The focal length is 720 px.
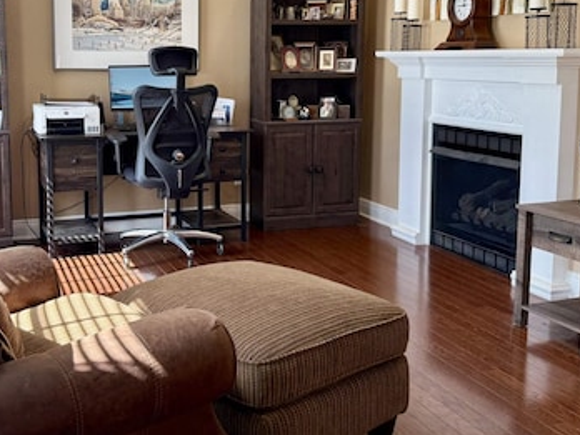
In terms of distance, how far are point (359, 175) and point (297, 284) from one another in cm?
315

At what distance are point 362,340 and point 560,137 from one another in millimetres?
2067

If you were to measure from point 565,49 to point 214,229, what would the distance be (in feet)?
7.98

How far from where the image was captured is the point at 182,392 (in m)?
1.58

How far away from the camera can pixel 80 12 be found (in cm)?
465

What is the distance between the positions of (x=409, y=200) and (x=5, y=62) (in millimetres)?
2746

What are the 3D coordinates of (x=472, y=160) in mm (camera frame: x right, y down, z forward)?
(1071, -345, 4425)

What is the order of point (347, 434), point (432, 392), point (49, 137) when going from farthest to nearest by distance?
point (49, 137), point (432, 392), point (347, 434)

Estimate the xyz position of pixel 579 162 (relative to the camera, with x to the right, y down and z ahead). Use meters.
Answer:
(1.42, -0.28, 3.77)

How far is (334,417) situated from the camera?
2124 millimetres

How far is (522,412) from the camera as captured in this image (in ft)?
8.77

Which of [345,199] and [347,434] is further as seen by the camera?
[345,199]

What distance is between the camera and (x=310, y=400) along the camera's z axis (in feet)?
6.75

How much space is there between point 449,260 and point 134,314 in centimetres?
275

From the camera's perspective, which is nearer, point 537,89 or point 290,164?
point 537,89

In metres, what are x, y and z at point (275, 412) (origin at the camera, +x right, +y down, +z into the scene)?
(-0.04, 0.51, 1.97)

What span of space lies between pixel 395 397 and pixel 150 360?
3.35 ft

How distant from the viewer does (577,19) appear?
372 cm

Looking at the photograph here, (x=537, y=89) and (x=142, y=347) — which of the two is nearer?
(x=142, y=347)

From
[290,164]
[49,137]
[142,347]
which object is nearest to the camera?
[142,347]

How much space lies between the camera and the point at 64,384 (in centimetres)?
141

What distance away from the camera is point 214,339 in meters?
1.63

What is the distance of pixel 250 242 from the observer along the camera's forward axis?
15.8 feet
